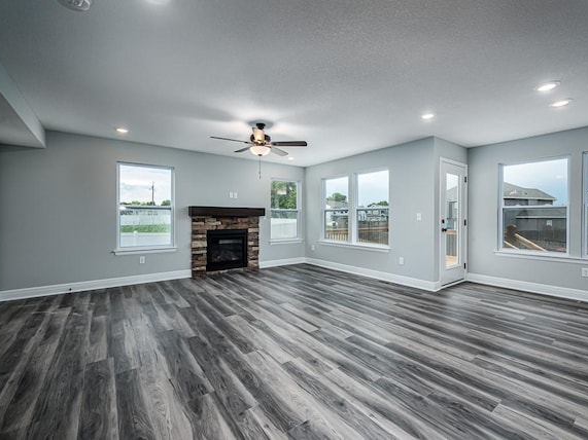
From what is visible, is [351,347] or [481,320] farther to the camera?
[481,320]

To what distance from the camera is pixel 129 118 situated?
3.93m

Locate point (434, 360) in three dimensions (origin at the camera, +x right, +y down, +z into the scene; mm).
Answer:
(1215, 1214, 2396)

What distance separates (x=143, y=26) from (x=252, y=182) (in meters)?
4.62

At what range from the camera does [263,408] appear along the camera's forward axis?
184cm

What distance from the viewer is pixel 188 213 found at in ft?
18.9

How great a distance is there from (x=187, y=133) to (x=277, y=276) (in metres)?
3.14

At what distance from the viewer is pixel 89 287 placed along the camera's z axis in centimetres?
484

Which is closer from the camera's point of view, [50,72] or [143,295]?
[50,72]

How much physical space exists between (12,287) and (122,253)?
4.65 ft

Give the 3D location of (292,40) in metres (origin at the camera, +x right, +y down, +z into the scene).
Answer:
(0.00, -1.37, 2.15)

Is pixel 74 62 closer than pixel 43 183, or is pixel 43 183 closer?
pixel 74 62

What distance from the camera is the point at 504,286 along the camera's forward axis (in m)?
4.74

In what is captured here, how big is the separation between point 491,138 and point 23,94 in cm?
634

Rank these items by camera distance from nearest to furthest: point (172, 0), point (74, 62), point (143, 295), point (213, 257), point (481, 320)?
point (172, 0)
point (74, 62)
point (481, 320)
point (143, 295)
point (213, 257)

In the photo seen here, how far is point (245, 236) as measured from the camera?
255 inches

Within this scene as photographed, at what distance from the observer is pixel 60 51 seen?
237 centimetres

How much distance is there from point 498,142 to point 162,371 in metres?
5.83

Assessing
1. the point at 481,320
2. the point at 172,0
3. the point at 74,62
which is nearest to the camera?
the point at 172,0

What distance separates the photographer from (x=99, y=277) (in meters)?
4.93

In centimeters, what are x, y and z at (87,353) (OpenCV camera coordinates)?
(-188, 122, 266)

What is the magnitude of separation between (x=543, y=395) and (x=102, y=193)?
6092 millimetres

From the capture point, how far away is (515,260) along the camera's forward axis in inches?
182
